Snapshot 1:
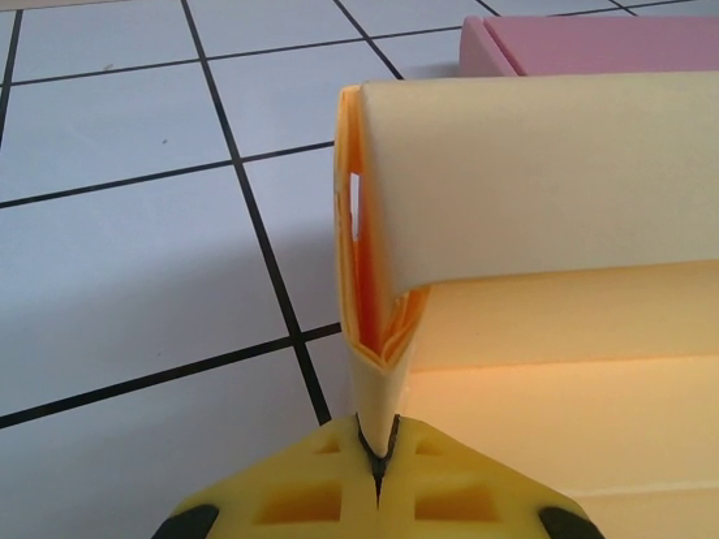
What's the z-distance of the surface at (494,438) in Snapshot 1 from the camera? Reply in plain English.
5.7 inches from the camera.

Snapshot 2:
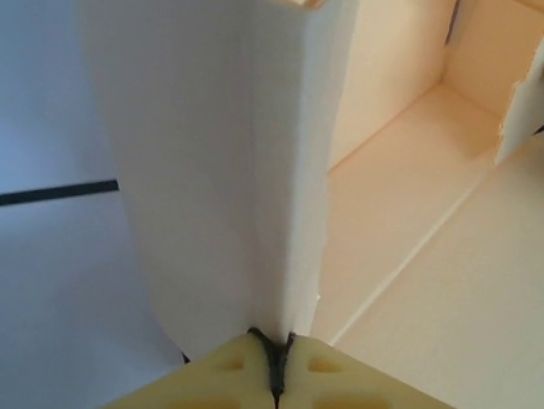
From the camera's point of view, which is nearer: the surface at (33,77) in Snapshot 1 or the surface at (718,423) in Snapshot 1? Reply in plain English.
The closer one is the surface at (718,423) in Snapshot 1.

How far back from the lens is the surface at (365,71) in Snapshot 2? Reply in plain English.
Maybe 6.2 inches.

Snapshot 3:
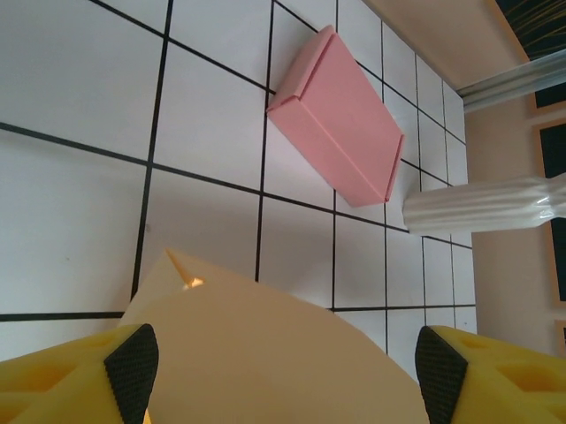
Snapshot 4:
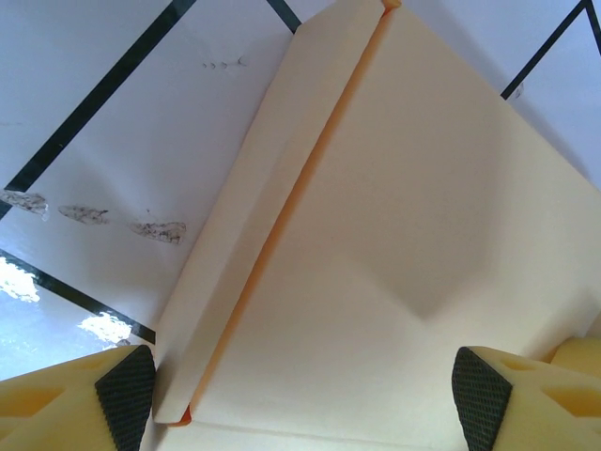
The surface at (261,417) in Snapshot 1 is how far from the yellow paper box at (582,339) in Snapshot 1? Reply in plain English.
~3.9 inches

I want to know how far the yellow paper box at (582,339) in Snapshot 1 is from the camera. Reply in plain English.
It's roughly 6.0 inches from the lens.

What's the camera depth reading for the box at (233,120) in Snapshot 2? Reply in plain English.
Depth: 2.8 inches.

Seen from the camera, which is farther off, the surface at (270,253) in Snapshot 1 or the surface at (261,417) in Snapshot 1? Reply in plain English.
The surface at (270,253) in Snapshot 1 is the farther one.

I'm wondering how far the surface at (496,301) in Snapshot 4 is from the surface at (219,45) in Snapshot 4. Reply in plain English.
They're about 4.6 inches apart.

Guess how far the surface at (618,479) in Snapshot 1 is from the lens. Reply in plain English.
Somewhere near 5.4 inches.

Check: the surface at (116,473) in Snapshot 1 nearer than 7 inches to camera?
Yes

